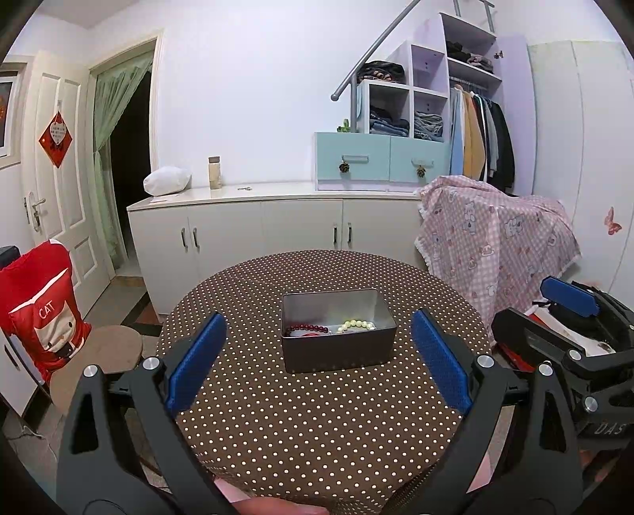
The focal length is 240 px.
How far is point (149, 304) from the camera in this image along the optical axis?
1.459m

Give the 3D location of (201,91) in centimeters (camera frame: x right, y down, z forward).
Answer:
(-75.9, -99.4, 122.6)

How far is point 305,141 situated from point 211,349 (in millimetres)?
1477

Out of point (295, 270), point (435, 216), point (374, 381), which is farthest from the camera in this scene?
point (435, 216)

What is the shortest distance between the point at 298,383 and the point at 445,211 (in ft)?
3.425

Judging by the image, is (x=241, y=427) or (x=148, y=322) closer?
(x=241, y=427)

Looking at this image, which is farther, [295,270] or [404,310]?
[295,270]

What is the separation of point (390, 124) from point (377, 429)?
1.244 m

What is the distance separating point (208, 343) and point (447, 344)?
0.328ft

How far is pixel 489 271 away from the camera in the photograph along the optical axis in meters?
0.726

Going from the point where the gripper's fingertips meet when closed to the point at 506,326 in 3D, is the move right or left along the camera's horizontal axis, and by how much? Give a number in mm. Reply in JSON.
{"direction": "right", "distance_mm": 88}

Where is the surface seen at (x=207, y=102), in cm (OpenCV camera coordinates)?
(-70.9, -91.6, 125.7)

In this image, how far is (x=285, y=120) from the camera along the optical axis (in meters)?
1.349

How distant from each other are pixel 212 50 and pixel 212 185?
0.962 metres

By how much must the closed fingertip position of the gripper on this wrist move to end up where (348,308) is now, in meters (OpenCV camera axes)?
(0.046, 0.062, 0.235)

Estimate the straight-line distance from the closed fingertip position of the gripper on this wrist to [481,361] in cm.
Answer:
8.7

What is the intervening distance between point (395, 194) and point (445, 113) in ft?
1.973

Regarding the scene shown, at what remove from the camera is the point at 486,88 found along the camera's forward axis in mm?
1142

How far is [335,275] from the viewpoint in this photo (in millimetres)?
534

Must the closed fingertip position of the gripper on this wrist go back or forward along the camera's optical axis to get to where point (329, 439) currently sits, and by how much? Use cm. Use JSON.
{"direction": "forward", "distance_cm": 6.4}

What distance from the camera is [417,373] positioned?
10.76 inches

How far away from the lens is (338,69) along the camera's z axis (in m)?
1.244

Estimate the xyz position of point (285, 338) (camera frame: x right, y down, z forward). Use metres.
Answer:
(-0.037, 0.105, 0.258)

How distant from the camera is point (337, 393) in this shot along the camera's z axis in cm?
25.4

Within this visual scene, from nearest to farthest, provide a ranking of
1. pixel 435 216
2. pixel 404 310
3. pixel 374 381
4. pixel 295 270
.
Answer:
pixel 374 381
pixel 404 310
pixel 295 270
pixel 435 216

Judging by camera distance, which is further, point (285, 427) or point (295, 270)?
point (295, 270)

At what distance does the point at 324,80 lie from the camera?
126.9cm
